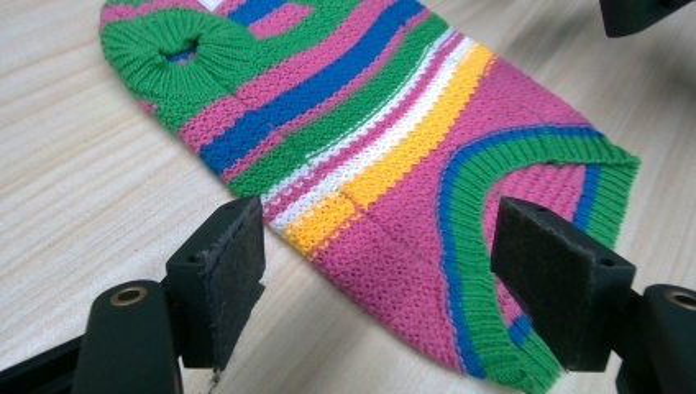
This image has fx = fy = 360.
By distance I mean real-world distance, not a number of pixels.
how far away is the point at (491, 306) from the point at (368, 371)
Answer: 56 mm
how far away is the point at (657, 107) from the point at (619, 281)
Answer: 229 mm
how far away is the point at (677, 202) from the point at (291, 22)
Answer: 231 mm
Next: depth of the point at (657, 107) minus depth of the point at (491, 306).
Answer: 82 mm
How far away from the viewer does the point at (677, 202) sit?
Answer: 193 mm
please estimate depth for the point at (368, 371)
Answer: 129 mm
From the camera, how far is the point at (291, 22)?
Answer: 190 mm
